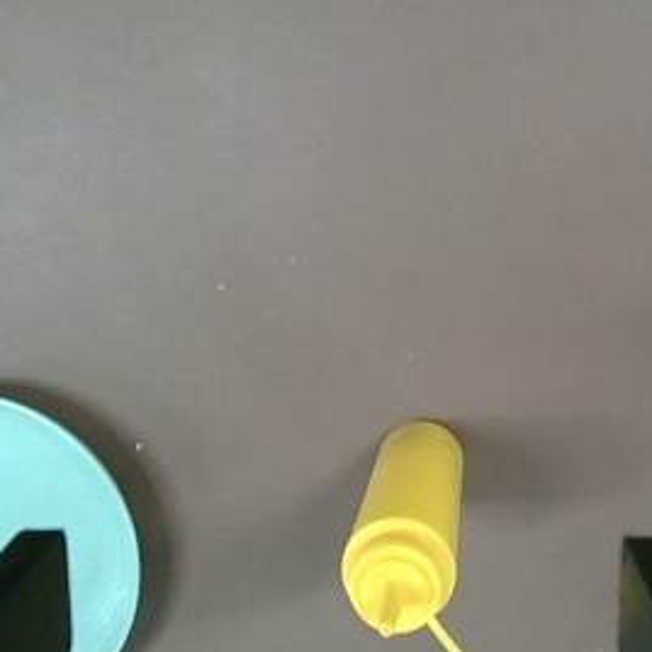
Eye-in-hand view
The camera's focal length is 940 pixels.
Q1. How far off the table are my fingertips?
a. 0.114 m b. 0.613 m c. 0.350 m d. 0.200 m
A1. c.

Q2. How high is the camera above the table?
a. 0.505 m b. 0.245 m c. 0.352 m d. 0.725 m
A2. a.

